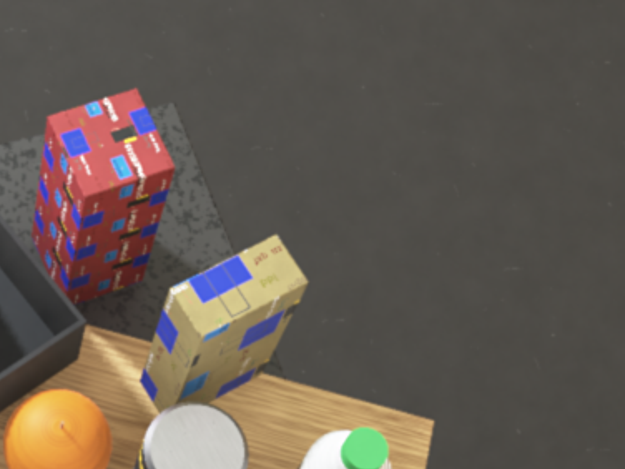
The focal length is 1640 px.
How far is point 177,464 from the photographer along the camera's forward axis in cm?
112.1

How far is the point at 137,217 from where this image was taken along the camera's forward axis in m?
1.180

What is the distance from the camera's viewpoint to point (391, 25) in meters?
2.248

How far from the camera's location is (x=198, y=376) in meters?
1.178

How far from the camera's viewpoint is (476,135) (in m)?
2.198

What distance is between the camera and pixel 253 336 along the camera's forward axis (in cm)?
117.2
